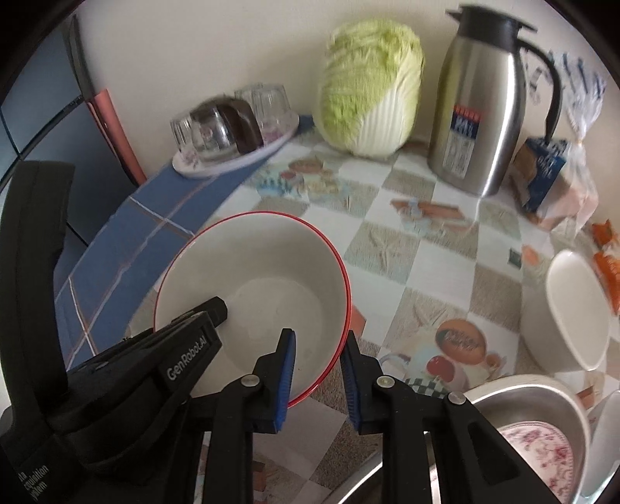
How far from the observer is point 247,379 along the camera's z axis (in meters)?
0.08

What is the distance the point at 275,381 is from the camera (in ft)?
0.26

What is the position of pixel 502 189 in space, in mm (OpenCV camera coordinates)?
(296, -132, 269)

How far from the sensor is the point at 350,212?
0.26 metres

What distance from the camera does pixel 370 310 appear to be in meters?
0.20

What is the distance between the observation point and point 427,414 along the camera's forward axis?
0.206 feet

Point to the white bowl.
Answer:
(574, 310)

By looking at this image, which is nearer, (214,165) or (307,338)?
(307,338)

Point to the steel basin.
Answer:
(515, 403)

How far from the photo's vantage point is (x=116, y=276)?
0.849ft

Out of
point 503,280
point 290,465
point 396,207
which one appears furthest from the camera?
point 396,207

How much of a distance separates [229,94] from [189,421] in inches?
26.34

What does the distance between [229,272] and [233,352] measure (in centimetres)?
5.8

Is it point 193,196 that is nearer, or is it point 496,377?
point 496,377

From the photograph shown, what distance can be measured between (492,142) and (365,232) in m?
0.21

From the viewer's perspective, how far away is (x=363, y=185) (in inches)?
11.29

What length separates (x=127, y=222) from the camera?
326 mm

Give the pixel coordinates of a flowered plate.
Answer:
(539, 458)

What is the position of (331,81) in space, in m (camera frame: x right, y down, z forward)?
(0.021, -0.233, 0.219)

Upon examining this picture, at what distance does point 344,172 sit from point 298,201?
0.08 meters
